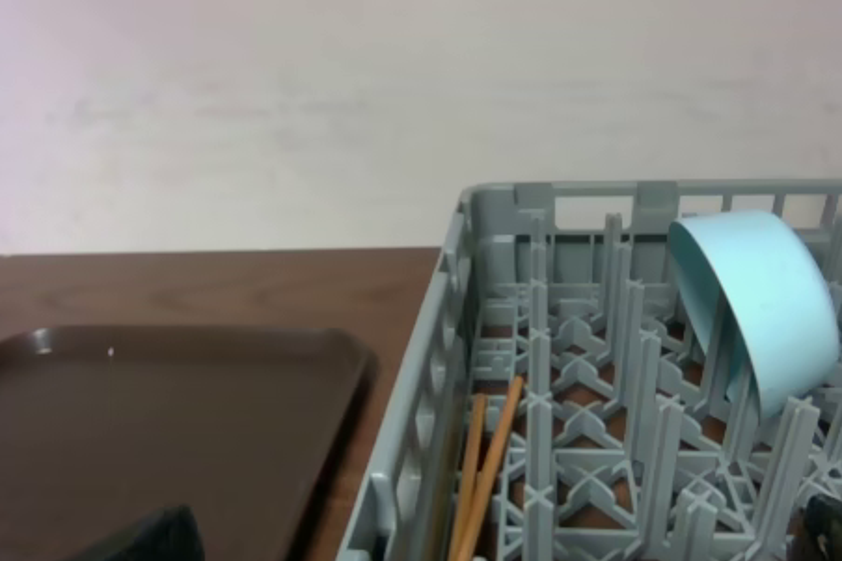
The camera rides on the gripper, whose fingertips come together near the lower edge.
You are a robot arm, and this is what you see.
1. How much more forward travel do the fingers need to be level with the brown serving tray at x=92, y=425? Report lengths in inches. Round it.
Estimated 10 inches.
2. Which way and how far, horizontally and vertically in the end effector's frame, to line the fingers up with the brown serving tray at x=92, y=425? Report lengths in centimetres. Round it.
It's 26 centimetres left and 14 centimetres down.
